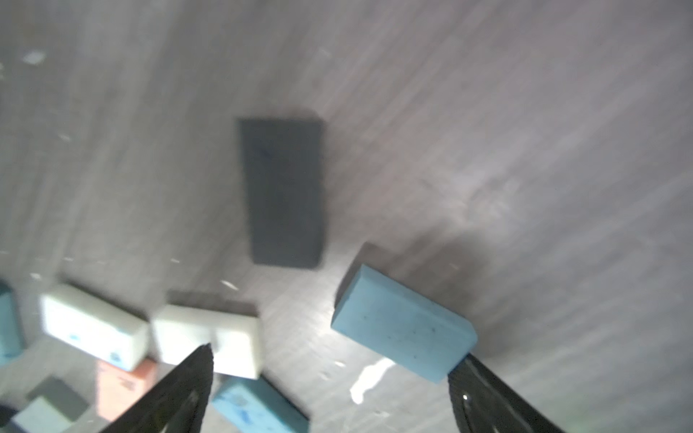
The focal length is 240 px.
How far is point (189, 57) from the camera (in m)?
0.07
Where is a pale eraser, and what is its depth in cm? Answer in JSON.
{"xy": [121, 386], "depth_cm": 12.4}
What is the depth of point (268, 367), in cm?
11.2
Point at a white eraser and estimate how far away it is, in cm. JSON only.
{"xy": [83, 320], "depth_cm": 11.3}
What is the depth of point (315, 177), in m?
0.08
